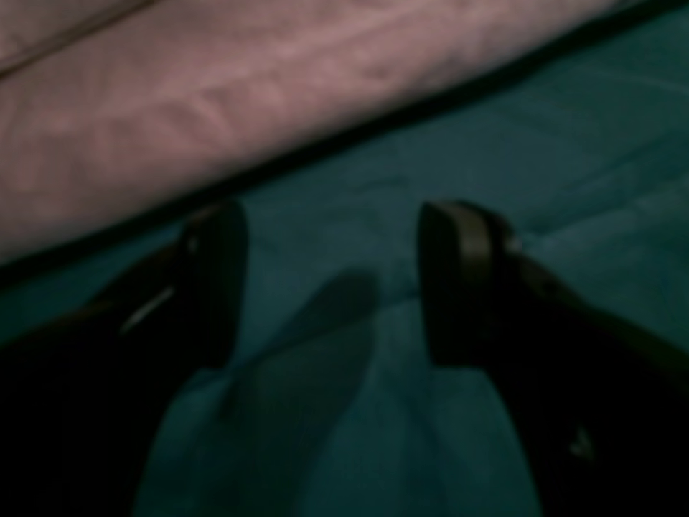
What's the depth to the spot at pixel (131, 120)?
(A) 14 mm (B) 124 mm (C) 29 mm (D) 60 mm
(B) 124 mm

What's the camera's distance to the spot at pixel (608, 294)?
(A) 80 mm (B) 429 mm (C) 245 mm (D) 140 mm
(D) 140 mm

Can you estimate how far the spot at pixel (608, 294) is from the spot at pixel (250, 168)?
(A) 195 mm (B) 135 mm
(B) 135 mm

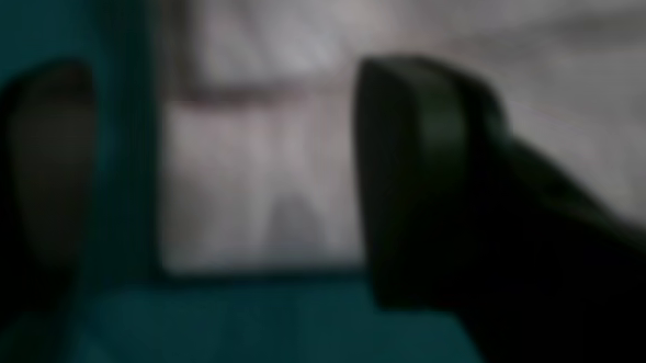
What's the depth to the spot at pixel (508, 165)?
(A) 77 mm (B) 44 mm
(A) 77 mm

What's the camera's distance to the spot at pixel (60, 79)?
(A) 161 mm (B) 87 mm
(B) 87 mm

Can you estimate how far the spot at pixel (508, 165) is from the spot at pixel (448, 124) (mm)?
9 mm

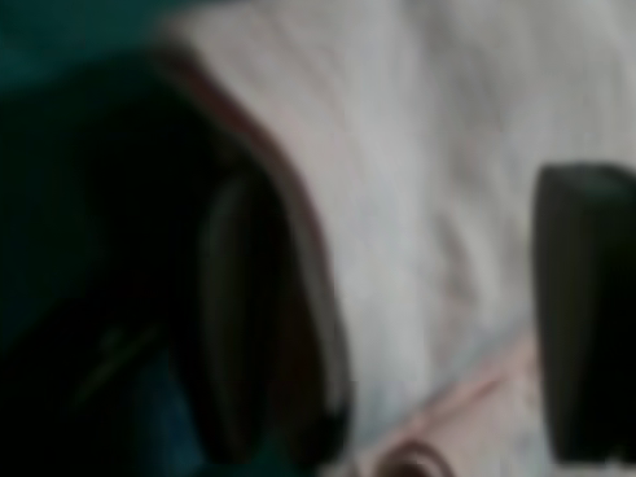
What's the depth to the spot at pixel (398, 307)?
(A) 157 mm (B) 94 mm (C) 56 mm (D) 33 mm
(A) 157 mm

What's the camera's distance to the spot at pixel (588, 78)?
(A) 118 mm (B) 206 mm
(B) 206 mm

Can you estimate how far the spot at pixel (588, 69) is from the spot at pixel (398, 307)?
(A) 35 mm (B) 105 mm (C) 60 mm
(B) 105 mm

